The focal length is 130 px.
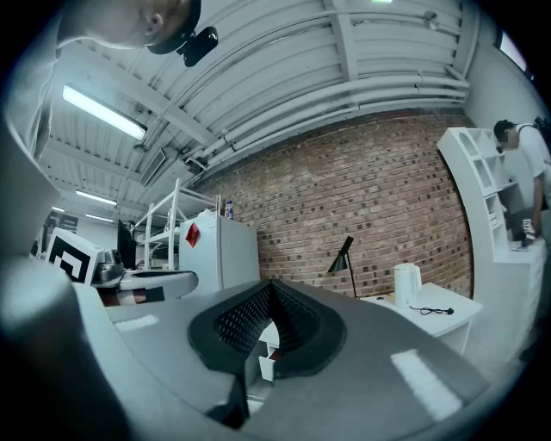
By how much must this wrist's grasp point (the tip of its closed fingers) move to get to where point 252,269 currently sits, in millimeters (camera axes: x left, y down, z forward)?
(181, 401, 1003)

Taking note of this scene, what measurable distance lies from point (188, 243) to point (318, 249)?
3.493ft

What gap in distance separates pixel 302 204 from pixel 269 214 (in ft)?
1.187

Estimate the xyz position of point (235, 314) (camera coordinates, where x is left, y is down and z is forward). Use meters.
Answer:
(0.022, 0.056, 0.064)

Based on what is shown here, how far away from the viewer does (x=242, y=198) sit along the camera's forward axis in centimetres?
155.8

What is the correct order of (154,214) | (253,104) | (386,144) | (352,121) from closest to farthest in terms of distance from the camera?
(386,144)
(352,121)
(253,104)
(154,214)

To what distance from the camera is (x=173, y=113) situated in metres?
1.033

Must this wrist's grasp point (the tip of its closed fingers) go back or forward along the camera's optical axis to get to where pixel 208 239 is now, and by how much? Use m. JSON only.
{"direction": "forward", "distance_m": 0.710}

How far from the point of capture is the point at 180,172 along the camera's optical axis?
1.837m

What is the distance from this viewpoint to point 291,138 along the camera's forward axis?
55.86 inches

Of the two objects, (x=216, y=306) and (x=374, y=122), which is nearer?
(x=216, y=306)

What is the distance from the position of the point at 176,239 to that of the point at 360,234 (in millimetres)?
1691

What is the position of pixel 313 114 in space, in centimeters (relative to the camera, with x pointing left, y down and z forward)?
(-40.5, -104.7, 109.3)

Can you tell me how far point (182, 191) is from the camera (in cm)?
124.0

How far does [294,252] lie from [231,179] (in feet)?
4.209

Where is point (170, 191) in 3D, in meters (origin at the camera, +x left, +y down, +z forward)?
(2.166, -0.553, 2.282)

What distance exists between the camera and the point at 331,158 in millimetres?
1162

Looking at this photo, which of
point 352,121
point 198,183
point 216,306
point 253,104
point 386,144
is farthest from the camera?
point 198,183

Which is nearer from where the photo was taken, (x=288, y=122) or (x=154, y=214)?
(x=288, y=122)

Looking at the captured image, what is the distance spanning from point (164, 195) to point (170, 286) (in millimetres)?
3260

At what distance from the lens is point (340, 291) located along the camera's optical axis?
2.999 feet

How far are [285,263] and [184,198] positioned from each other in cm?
127.9

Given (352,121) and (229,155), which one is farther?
(229,155)

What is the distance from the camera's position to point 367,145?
1.019m

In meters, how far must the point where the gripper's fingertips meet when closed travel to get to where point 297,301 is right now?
0.039

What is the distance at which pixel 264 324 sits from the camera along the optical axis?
3.60 inches

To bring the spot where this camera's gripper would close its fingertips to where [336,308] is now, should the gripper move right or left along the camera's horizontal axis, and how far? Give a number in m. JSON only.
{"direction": "right", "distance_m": 0.042}
